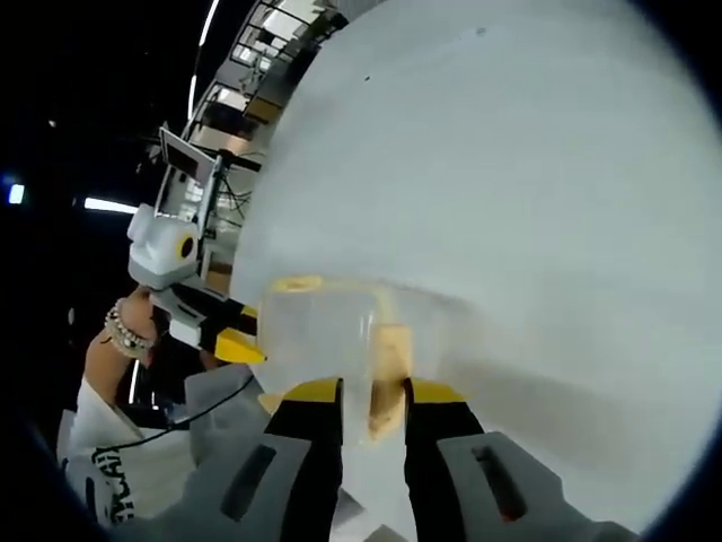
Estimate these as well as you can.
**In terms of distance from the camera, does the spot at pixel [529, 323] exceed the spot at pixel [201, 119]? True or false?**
false

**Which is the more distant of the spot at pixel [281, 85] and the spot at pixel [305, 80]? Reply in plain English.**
The spot at pixel [281, 85] is farther.

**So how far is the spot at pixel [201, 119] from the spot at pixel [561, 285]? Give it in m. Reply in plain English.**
About 5.684 m, straight-line.

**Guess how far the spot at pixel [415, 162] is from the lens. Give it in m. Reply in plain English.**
That's 0.206 m.

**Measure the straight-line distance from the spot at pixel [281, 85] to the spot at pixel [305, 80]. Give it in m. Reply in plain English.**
The distance is about 4.293 m.

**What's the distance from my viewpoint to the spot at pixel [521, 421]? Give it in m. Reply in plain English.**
That's 0.108 m.

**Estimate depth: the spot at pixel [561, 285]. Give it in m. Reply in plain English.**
Estimated at 0.110 m.

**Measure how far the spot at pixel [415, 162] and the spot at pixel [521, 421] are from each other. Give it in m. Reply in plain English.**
About 0.229 m apart.

